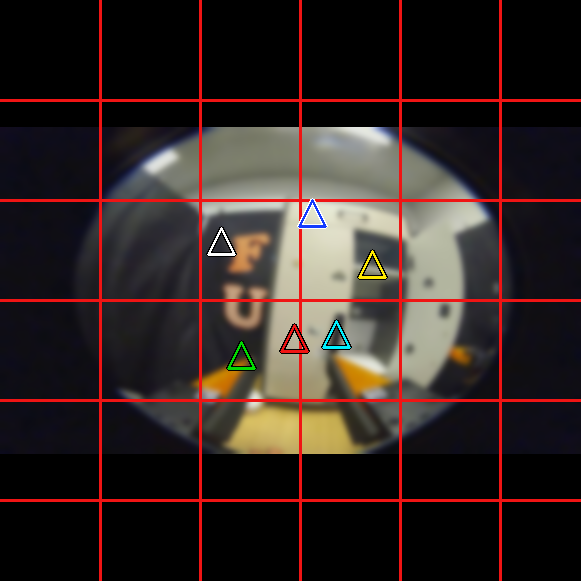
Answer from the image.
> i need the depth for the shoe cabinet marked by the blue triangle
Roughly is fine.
487 mm.
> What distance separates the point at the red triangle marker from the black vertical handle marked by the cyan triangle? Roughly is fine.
145 mm.
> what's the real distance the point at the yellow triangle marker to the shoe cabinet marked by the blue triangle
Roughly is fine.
493 mm.
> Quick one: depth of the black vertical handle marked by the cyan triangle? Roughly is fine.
422 mm.
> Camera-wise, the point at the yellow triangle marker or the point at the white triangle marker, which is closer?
The point at the yellow triangle marker.
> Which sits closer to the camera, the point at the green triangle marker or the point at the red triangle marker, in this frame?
The point at the red triangle marker.
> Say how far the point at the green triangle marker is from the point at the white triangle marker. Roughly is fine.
1079 mm.
